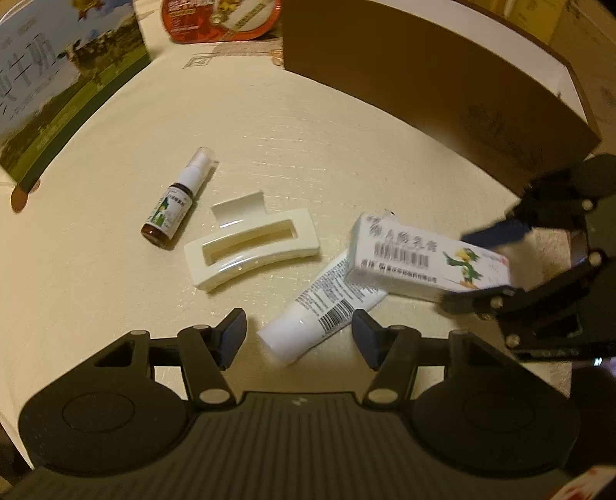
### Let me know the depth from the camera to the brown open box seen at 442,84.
In this image, the depth of the brown open box seen at 442,84 is roughly 0.205 m.

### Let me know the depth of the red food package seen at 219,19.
In this image, the depth of the red food package seen at 219,19 is roughly 0.325 m.

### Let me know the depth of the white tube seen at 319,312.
In this image, the depth of the white tube seen at 319,312 is roughly 0.165 m.

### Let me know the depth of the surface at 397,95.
In this image, the depth of the surface at 397,95 is roughly 0.248 m.

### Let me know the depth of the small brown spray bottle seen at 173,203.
In this image, the depth of the small brown spray bottle seen at 173,203 is roughly 0.197 m.

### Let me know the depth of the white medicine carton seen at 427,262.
In this image, the depth of the white medicine carton seen at 427,262 is roughly 0.165 m.

